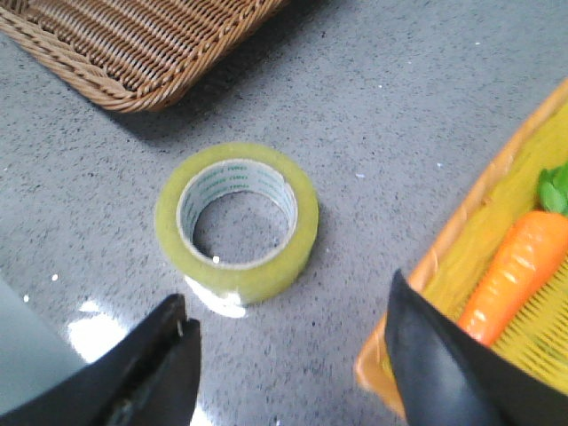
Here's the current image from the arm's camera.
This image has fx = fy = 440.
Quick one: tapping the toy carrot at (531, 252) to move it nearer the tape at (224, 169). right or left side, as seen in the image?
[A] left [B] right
B
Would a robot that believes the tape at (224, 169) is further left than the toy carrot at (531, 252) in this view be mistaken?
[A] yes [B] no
B
